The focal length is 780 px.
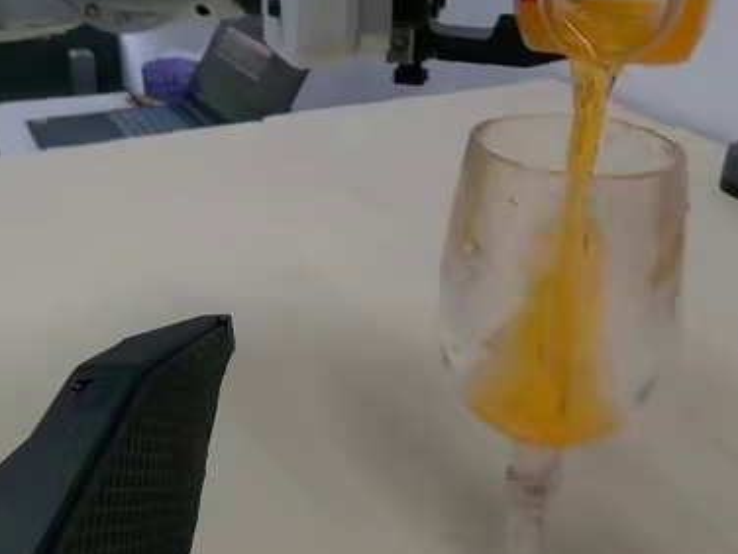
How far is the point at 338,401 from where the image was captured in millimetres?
392

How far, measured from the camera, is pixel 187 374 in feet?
0.286

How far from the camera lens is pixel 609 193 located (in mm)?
189

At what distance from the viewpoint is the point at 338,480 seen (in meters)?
0.344

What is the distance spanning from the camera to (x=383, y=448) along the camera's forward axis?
1.185ft

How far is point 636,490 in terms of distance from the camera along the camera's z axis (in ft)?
1.109

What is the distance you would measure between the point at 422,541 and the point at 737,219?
0.428 m

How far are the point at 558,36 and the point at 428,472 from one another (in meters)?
0.210

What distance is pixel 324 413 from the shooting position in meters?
0.384

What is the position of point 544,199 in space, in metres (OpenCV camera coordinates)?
(0.045, -0.020, 0.193)

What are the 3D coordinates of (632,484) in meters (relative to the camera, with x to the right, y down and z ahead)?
(0.119, 0.093, 0.342)

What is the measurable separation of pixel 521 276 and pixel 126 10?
0.183 metres

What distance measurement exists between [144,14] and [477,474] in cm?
23.6

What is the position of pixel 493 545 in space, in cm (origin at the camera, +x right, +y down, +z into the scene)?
(5.1, 10.9, 31.3)

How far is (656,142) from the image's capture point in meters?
0.215

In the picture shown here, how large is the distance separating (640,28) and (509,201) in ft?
0.194

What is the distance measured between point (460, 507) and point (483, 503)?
0.010 metres

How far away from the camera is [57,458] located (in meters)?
0.068
